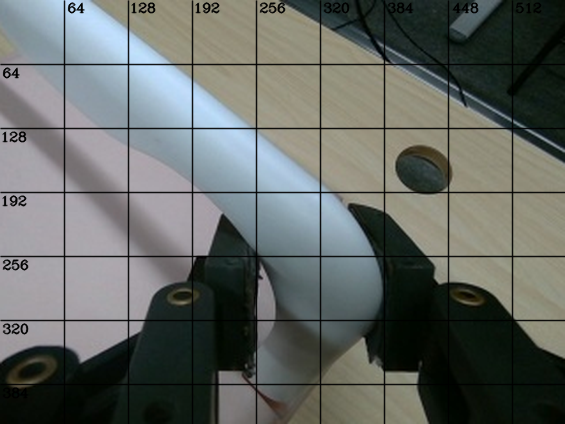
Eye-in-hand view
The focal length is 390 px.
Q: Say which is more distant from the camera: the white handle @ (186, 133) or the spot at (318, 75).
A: The spot at (318, 75).
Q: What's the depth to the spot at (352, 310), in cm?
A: About 8.0 cm.
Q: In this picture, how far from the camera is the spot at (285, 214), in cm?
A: About 7.8 cm.
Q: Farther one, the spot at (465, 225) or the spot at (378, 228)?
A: The spot at (465, 225).
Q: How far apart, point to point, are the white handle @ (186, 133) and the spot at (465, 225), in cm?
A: About 29.9 cm.
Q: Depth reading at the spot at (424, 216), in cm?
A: About 32.7 cm.
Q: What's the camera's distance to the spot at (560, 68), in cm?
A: About 121.0 cm.
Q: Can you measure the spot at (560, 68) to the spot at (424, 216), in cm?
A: About 123.5 cm.
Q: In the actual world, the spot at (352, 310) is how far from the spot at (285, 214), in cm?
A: About 2.4 cm.
